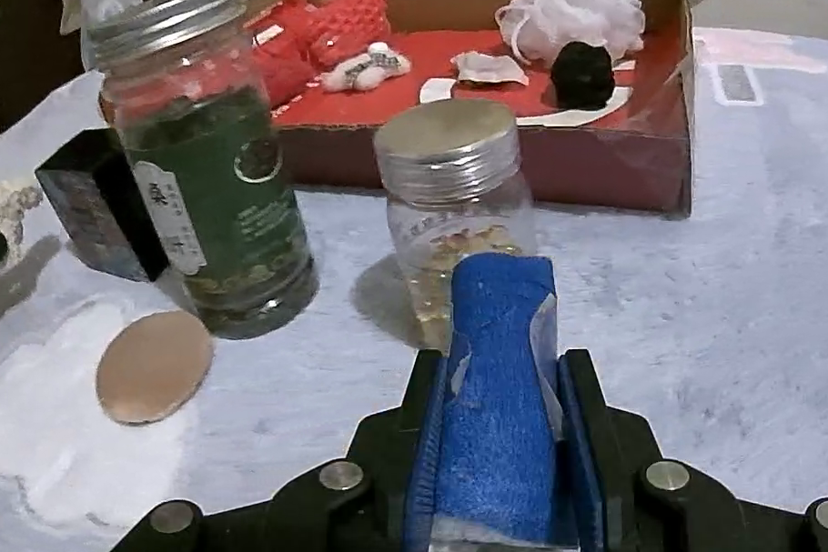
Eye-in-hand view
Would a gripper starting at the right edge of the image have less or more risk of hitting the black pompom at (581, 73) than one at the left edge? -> More
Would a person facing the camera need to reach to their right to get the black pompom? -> No
